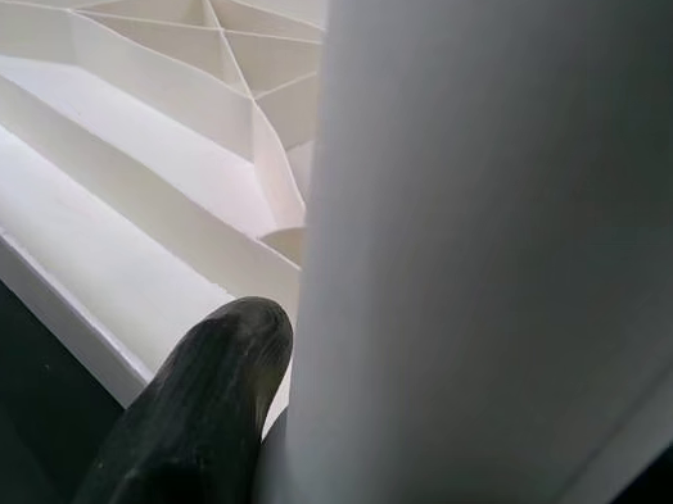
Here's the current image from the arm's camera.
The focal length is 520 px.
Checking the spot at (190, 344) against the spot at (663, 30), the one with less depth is the spot at (663, 30).
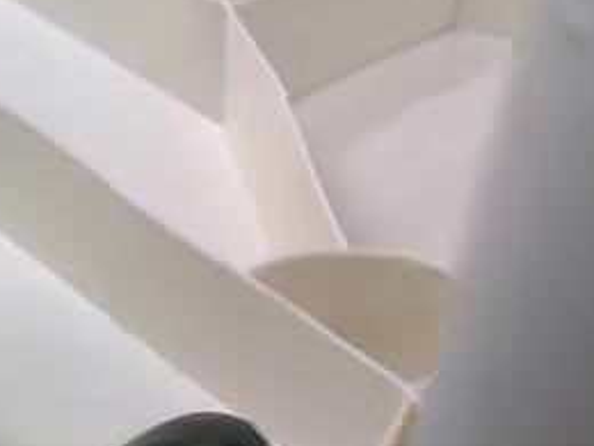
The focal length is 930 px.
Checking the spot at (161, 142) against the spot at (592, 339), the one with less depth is the spot at (592, 339).
